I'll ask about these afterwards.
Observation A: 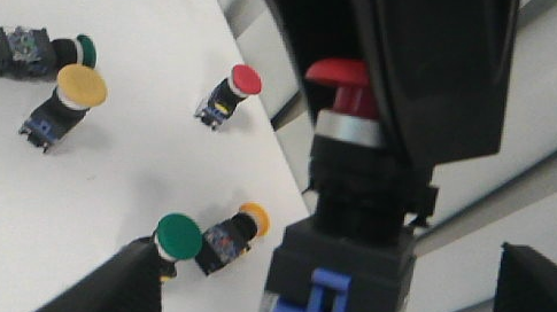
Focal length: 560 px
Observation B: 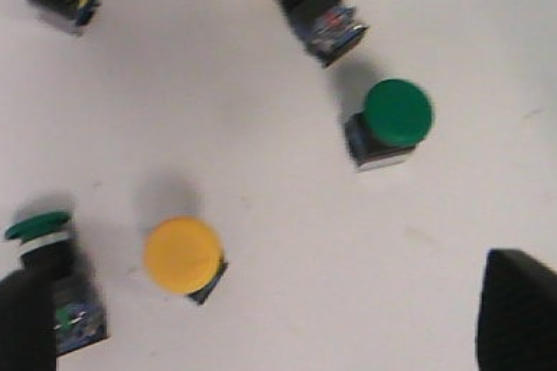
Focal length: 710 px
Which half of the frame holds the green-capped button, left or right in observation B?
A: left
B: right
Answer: B
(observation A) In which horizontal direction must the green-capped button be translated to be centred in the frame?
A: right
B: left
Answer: A
